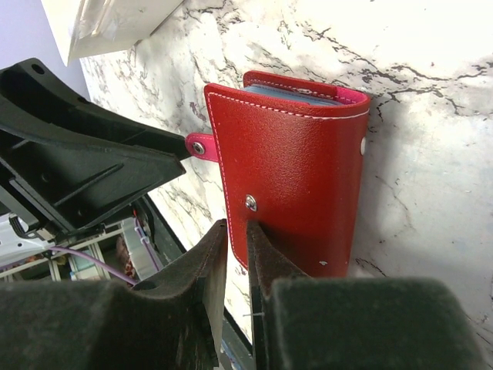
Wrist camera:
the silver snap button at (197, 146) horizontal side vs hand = left
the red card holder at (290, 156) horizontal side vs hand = right
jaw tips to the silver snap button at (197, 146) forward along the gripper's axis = 2.6 in
